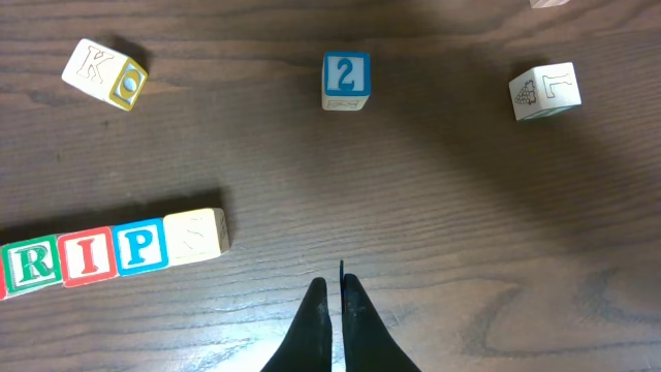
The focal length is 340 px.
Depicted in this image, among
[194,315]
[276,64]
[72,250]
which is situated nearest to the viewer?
[72,250]

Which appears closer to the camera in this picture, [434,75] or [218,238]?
[218,238]

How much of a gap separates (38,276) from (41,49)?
156mm

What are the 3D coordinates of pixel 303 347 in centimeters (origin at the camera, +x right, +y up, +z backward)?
(-0.4, -3.0, -6.1)

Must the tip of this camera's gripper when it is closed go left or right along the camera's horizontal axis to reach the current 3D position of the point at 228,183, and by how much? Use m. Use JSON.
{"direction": "left", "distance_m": 0.068}

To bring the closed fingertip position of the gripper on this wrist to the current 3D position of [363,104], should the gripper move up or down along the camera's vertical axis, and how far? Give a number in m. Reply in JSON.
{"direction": "up", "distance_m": 0.090}

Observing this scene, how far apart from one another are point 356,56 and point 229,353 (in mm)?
214

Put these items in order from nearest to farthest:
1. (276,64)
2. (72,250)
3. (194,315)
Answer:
(72,250) → (194,315) → (276,64)

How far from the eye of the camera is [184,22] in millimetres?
241

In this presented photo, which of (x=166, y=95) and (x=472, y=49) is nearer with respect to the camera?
(x=166, y=95)

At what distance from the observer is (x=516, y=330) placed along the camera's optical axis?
23.9 centimetres

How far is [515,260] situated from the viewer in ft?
0.80

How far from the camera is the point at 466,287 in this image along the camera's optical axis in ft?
0.78

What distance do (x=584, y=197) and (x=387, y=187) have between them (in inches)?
6.01

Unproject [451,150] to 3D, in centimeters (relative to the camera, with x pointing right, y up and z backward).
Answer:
(9.2, 2.5, -24.8)

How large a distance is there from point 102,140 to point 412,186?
219 millimetres

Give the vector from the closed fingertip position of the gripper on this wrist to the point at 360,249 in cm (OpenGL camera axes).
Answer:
(2.4, -1.1, -14.1)

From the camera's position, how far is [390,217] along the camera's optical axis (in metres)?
0.24

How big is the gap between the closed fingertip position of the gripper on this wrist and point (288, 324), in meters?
0.15

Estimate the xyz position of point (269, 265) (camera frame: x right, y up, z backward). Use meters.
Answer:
(-0.040, -0.055, -0.230)

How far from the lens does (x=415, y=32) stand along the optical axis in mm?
255

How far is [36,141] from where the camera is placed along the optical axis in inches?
8.86

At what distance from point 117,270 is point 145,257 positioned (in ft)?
0.06

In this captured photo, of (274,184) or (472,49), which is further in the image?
(472,49)

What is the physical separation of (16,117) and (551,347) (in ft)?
1.33

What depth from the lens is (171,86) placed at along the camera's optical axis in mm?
236

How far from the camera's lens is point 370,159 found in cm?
24.3
